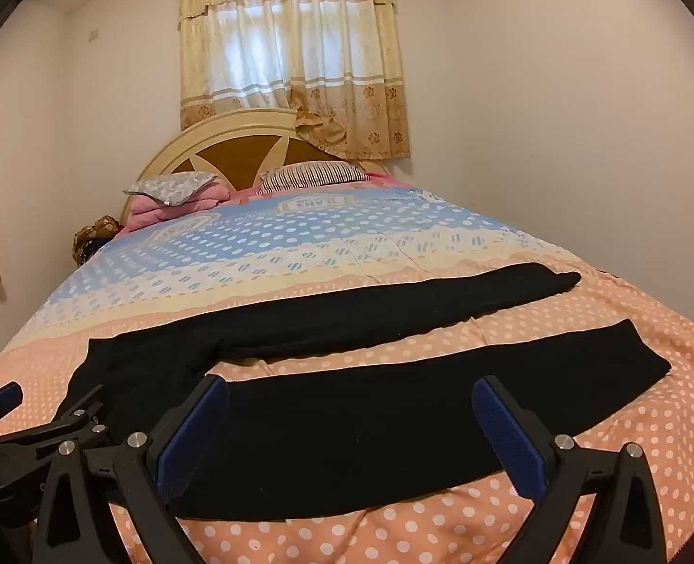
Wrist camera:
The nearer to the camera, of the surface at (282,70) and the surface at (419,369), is the surface at (419,369).
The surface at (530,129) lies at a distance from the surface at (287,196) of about 4.5 feet.
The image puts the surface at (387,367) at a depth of 0.9 feet.
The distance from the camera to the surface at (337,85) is 5.3 feet.
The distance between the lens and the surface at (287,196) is 4.4 feet.
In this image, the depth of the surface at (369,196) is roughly 3.9 feet.
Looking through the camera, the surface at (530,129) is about 4.0 feet away.
